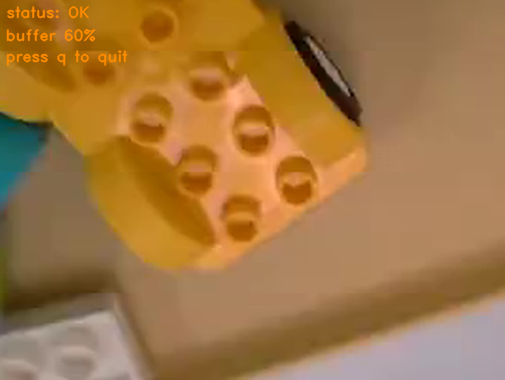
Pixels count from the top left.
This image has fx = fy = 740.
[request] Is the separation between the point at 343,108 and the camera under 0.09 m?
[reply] no
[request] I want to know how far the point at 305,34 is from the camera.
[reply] approx. 0.169 m
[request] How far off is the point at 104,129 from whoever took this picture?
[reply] approx. 0.164 m
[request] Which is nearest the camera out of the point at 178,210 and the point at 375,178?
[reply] the point at 178,210
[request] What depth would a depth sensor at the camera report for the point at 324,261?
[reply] approx. 0.207 m
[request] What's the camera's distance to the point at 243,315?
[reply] approx. 0.215 m
